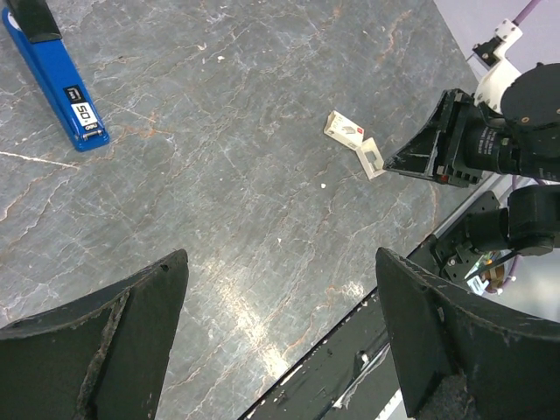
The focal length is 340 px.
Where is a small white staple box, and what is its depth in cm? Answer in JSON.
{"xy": [341, 129], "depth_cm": 46.2}
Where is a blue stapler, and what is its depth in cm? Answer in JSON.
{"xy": [28, 19], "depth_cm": 28.1}
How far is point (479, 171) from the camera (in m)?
0.402
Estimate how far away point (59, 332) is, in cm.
6.5
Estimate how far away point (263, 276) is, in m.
0.385
